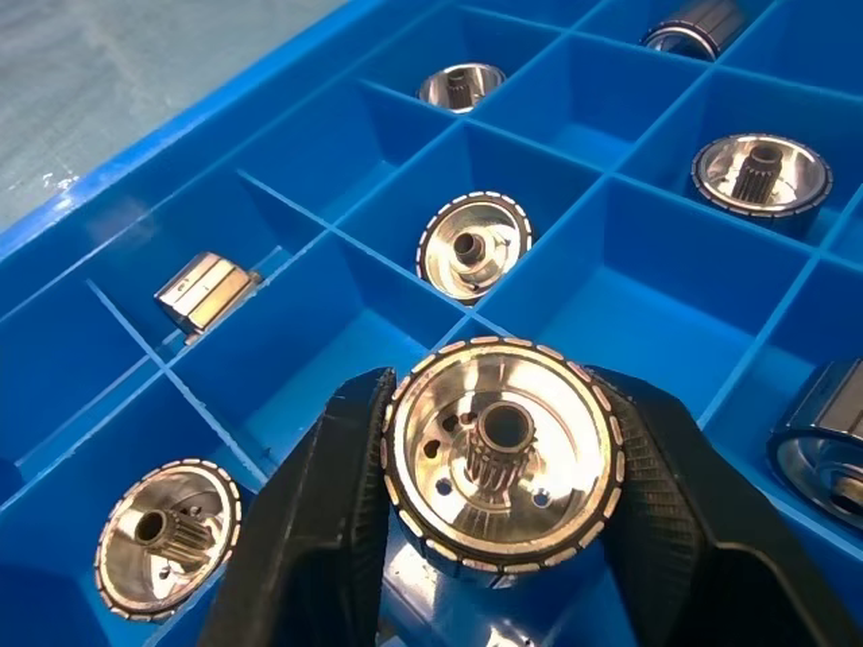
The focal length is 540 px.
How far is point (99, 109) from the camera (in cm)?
32.3
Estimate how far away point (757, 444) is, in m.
0.125
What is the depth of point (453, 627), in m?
0.104
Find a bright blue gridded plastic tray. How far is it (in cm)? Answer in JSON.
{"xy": [310, 174], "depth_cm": 19.2}
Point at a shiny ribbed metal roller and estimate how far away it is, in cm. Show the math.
Location: (504, 444)
Edges: (457, 342), (549, 567)
Apparent size = √((549 - 457)² + (567 - 342)²) = 243 px
Real size ≈ 3.7 cm
Distance from the camera = focal length × real size / apparent size = 540 × 3.7 / 243 = 8.2 cm
